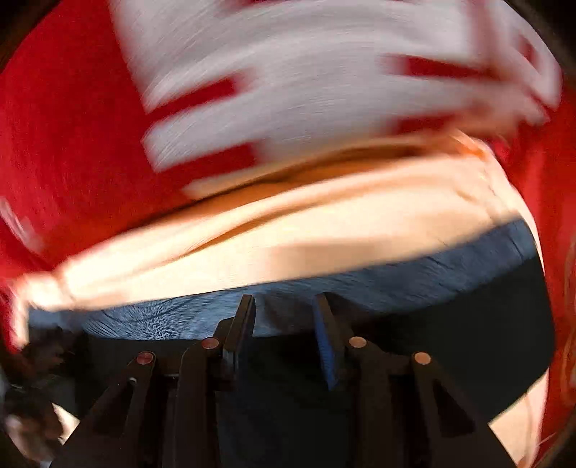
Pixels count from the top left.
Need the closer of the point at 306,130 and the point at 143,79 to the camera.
point at 143,79
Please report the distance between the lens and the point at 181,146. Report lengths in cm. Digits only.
10.1
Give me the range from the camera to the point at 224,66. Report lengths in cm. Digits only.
7.3
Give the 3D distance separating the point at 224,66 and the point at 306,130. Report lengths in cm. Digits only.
5.5
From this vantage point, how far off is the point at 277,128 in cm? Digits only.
10.3
